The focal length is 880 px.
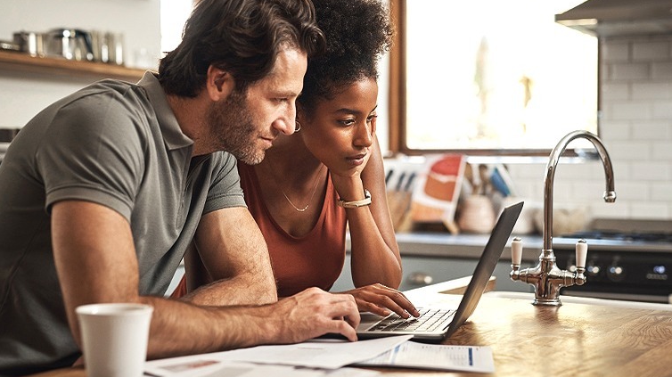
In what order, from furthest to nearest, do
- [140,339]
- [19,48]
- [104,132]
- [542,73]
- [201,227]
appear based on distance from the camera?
[542,73] → [19,48] → [201,227] → [104,132] → [140,339]

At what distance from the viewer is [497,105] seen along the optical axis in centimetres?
490

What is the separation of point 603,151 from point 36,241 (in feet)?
4.79

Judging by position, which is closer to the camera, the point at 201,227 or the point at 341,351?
the point at 341,351

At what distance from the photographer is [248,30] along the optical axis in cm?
183

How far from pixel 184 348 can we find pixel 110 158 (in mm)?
353

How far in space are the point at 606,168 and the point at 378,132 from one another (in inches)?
114

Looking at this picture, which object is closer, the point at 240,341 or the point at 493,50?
the point at 240,341

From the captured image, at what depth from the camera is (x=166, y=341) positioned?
1.47 meters

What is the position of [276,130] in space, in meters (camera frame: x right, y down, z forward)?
(-0.13, -0.13, 1.91)

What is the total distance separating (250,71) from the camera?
1831 millimetres

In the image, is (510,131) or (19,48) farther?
(510,131)

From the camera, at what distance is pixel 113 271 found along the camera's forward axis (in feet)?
4.73

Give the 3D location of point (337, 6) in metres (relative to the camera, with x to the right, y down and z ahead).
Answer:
(0.00, -0.49, 2.37)

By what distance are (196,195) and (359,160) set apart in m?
0.52

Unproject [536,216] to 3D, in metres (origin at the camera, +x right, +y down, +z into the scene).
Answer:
(0.99, 0.14, 4.36)

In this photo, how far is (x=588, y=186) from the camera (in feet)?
14.8

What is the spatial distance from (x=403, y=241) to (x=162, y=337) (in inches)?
106

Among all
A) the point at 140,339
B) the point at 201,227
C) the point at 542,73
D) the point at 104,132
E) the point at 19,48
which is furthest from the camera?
the point at 542,73

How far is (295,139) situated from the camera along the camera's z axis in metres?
2.45

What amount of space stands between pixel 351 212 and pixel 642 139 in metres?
2.41

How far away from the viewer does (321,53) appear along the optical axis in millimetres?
2166

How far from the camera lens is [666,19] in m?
3.91
